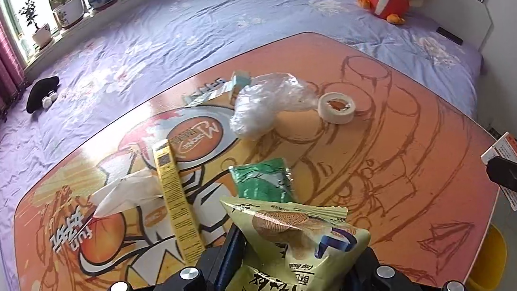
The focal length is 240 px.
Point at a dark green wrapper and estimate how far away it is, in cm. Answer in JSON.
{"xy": [263, 180], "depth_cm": 18.9}
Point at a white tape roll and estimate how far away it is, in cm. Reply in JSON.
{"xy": [337, 106], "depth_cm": 24.8}
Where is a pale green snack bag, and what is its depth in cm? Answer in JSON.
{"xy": [293, 285], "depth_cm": 8.0}
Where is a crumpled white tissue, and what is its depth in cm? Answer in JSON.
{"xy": [125, 192], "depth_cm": 16.5}
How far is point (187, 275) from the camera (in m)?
0.072
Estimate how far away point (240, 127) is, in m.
0.207
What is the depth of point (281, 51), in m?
0.336
